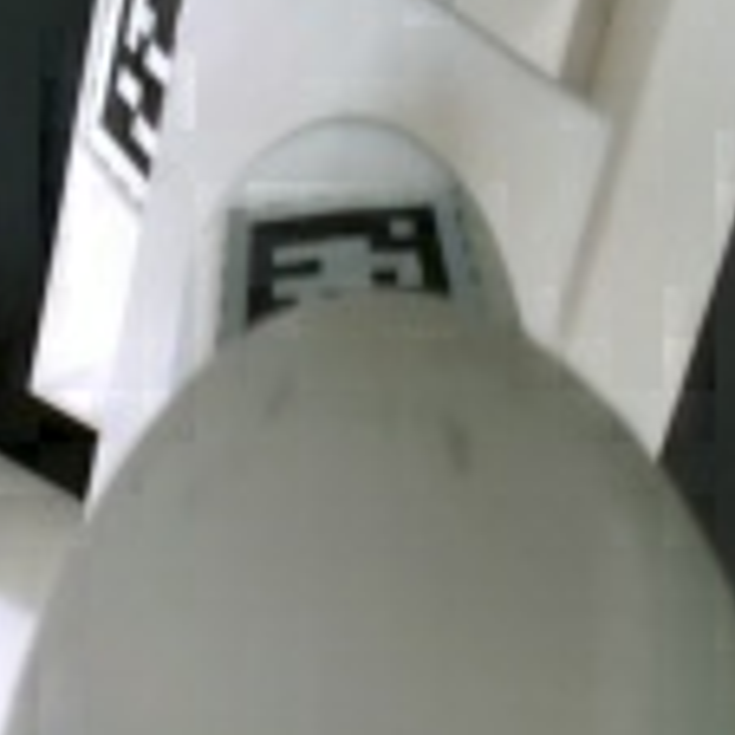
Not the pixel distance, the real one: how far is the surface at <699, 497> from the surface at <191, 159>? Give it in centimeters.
13 centimeters
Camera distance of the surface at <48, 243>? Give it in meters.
0.19 meters
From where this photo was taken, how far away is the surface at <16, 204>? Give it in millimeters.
192 millimeters
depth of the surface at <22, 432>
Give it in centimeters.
20 centimeters
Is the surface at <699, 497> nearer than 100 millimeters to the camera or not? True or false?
false
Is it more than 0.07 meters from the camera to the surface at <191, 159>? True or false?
true
